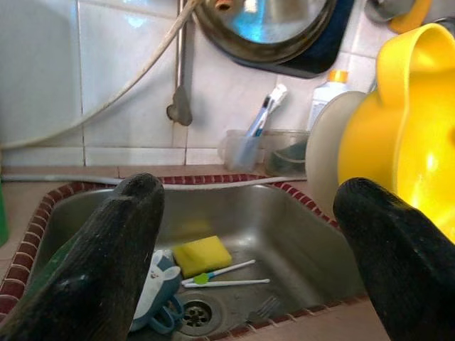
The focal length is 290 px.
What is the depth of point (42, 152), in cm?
48.1
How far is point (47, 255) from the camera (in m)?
0.321
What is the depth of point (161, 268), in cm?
42.1
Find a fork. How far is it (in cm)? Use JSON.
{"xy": [262, 309], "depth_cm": 45.7}
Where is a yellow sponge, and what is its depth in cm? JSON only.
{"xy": [202, 256], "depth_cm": 52.5}
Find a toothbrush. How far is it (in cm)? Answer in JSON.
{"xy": [221, 271], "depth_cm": 51.8}
